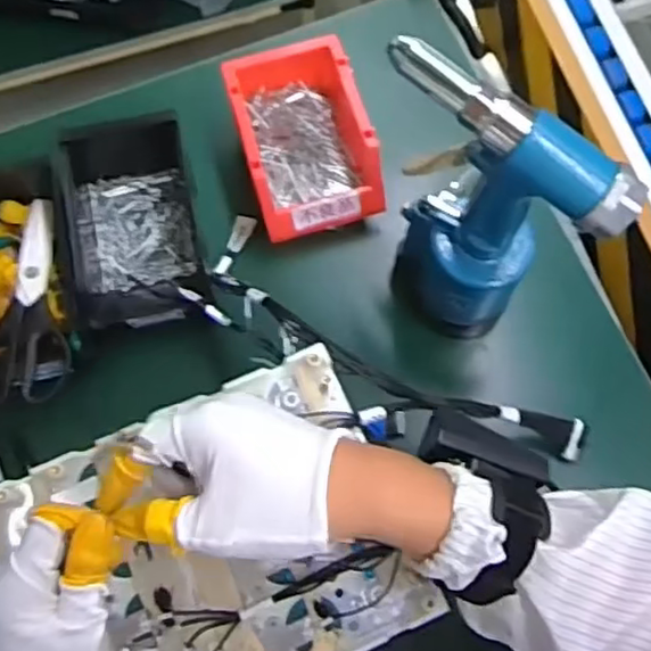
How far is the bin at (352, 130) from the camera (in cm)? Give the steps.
Edges: (282, 47), (333, 228)
Actual span ≈ 17.2 cm
Span in the image = sqrt((333 - 282)^2 + (228 - 47)^2) = 188 px
Focal length ≈ 740 px
Distance = focal length * actual span / span in the image = 740 * 17.2 / 188 = 67.7 cm
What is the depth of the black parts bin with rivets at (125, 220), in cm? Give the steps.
Edges: (111, 121), (149, 325)
Actual span ≈ 18.1 cm
Span in the image = sqrt((149 - 111)^2 + (325 - 121)^2) = 208 px
Distance = focal length * actual span / span in the image = 740 * 18.1 / 208 = 64.4 cm
